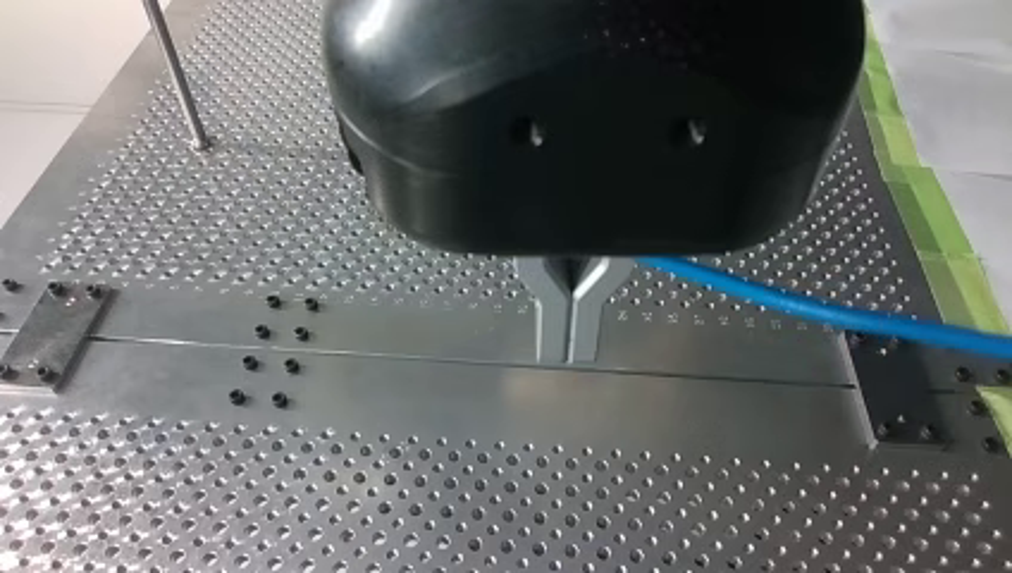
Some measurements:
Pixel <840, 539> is 0.0 inches above the table.
